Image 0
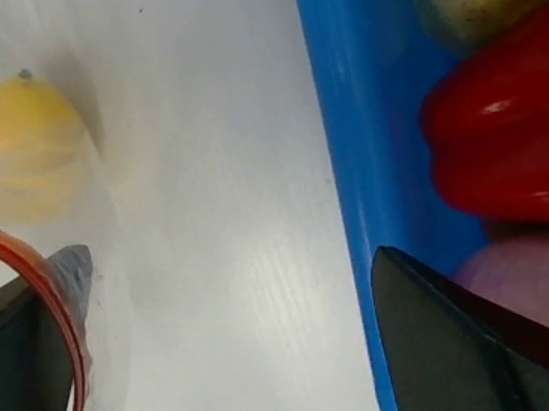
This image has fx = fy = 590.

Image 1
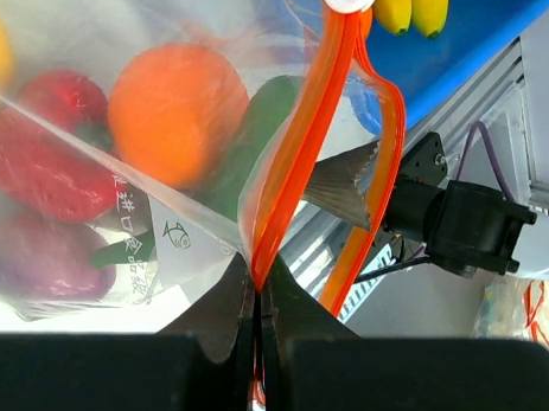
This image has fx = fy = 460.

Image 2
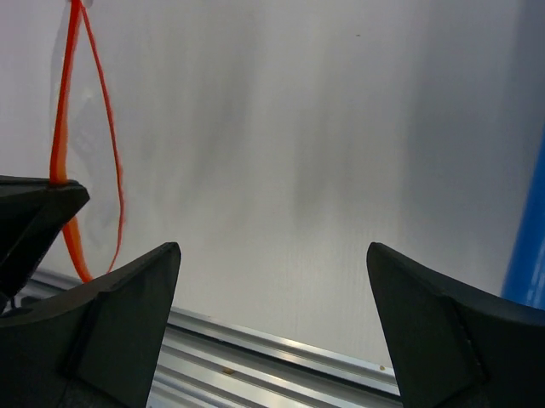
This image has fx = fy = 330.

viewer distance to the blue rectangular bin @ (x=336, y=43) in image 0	16.3 centimetres.
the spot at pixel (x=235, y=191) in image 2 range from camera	34.1 centimetres.
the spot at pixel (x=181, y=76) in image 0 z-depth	31.1 centimetres.
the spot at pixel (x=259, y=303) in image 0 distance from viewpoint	33.8 centimetres.
